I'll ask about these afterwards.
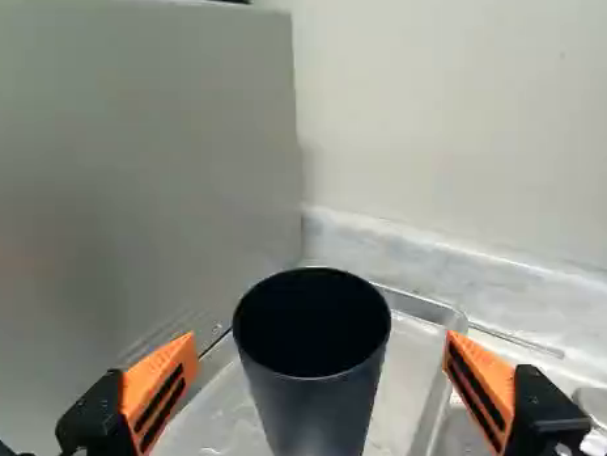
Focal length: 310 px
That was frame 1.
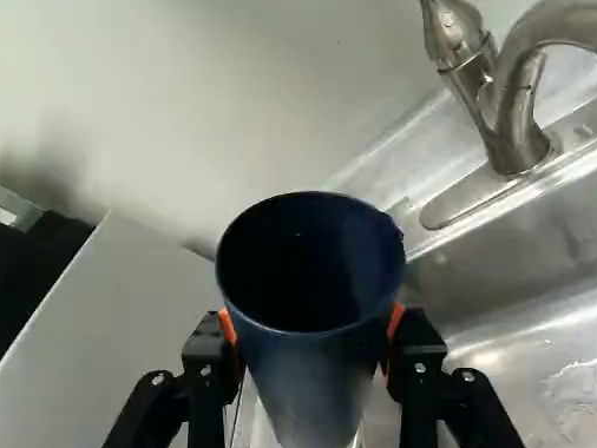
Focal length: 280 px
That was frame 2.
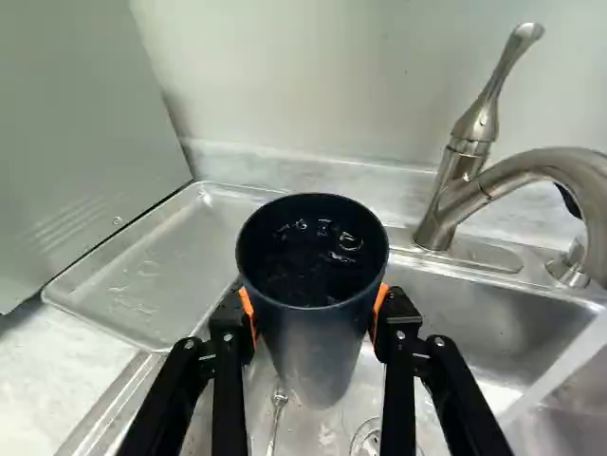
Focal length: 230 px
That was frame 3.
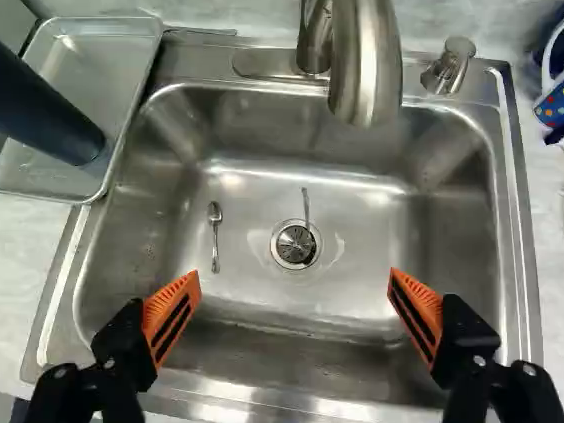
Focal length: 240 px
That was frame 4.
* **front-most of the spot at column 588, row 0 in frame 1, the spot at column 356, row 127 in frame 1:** The spot at column 588, row 0 in frame 1
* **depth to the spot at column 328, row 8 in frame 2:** 0.335 m
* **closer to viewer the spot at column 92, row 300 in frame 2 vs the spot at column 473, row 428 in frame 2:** The spot at column 473, row 428 in frame 2
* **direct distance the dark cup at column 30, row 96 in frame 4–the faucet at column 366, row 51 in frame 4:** 0.343 m
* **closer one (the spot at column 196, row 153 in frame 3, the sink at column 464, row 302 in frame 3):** The sink at column 464, row 302 in frame 3
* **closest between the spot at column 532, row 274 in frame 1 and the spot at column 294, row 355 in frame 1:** The spot at column 294, row 355 in frame 1
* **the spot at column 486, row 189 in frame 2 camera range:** 0.333 m
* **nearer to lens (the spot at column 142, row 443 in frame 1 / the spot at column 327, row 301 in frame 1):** The spot at column 142, row 443 in frame 1
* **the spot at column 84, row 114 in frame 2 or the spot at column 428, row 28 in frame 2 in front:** The spot at column 428, row 28 in frame 2
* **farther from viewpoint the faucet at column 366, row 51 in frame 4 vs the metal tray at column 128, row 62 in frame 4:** The metal tray
